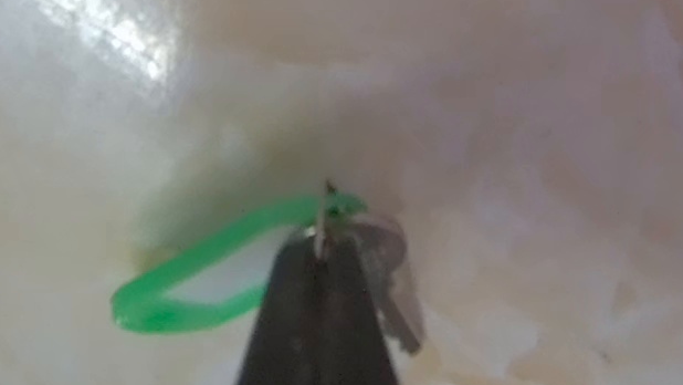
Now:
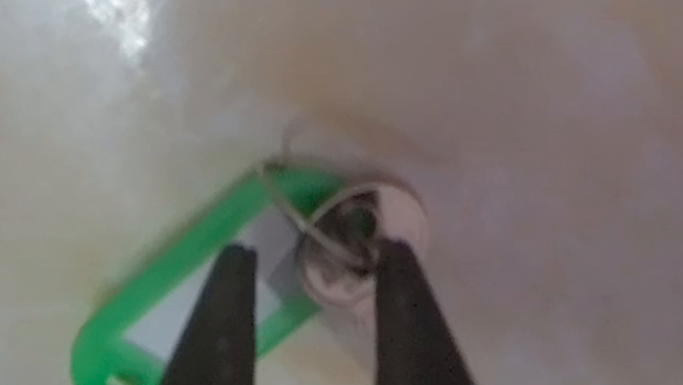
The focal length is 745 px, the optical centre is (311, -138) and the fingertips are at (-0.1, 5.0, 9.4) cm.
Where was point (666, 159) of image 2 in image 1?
out of view
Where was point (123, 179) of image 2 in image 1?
[121, 150]
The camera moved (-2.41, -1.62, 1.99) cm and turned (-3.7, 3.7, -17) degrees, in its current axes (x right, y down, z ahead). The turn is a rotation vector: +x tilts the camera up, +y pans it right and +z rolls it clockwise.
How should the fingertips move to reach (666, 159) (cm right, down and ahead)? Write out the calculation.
Match in image 1: out of view, so can't triangulate
Depth ≈ 9.8 cm
Right of the camera ≈ 4.7 cm
Down from the camera ≈ 3.7 cm
Offset = (right, down, depth) - fingertips = (4.7, 3.7, 9.8) - (-0.1, 5.0, 9.4) = (4.8, -1.3, 0.4) cm
If I closed now, would that point be between the fingertips? maybe
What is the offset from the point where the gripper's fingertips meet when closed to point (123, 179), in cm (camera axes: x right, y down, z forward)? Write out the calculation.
Match in image 1: (121, 150)
Lens distortion: small
Corrected for the turn = (121, 150) rotated by (3.7, -3.7, 17) degrees = (4, 28)
Parallax in y = 28 - 179 = -151 px
Pixels from centre = 28 - (-138) = 166 px
Depth = (focal length * move down - pixels from centre * move ahead) / parallax = (745 * (-1.62) - 166 * 1.99) / (-151) = (-1206.9 - 330.34) / (-151) = -1537.24 / (-151) = 10.2 cm
Right of the camera ≈ -2.6 cm
Down from the camera ≈ 4.1 cm
Offset = (right, down, depth) - fingertips = (-2.6, 4.1, 10.2) - (-0.1, 5.0, 9.4) = (-2.5, -0.9, 0.8) cm
If I closed now, would that point be between the fingertips? maybe
